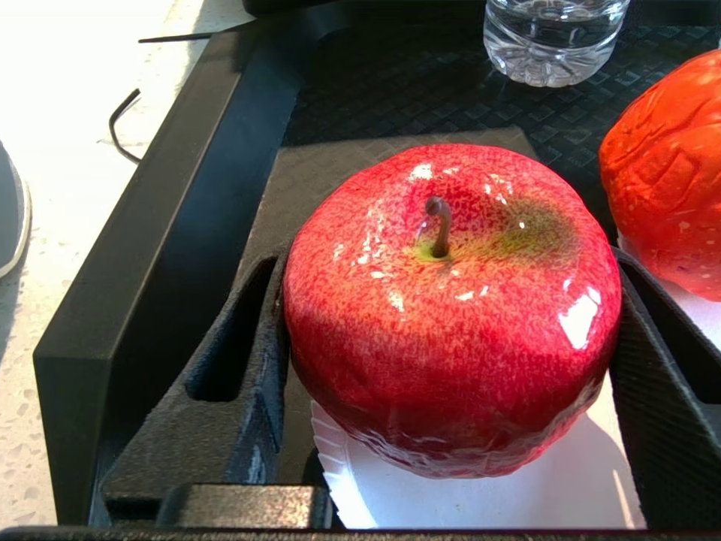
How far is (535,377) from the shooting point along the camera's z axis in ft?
0.248

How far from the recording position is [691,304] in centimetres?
15.6

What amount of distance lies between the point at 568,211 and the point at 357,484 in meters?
0.094

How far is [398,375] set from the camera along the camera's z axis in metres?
0.078

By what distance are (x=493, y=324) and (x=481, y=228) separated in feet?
0.068

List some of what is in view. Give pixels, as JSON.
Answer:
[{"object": "black tray", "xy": [171, 217]}, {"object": "white paper plate", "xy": [493, 503]}]

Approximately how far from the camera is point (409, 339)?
77mm

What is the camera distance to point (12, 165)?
25.1cm

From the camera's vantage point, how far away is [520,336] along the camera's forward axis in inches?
2.98

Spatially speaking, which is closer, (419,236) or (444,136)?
(419,236)

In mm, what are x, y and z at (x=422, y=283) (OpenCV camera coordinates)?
(11, 2, 81)

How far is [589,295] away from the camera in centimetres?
8.1

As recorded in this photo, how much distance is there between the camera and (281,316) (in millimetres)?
96

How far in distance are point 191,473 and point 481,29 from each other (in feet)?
0.957

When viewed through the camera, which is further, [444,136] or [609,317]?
[444,136]

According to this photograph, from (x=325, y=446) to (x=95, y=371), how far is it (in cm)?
7.1

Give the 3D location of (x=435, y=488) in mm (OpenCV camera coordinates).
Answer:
(21, 62, 135)
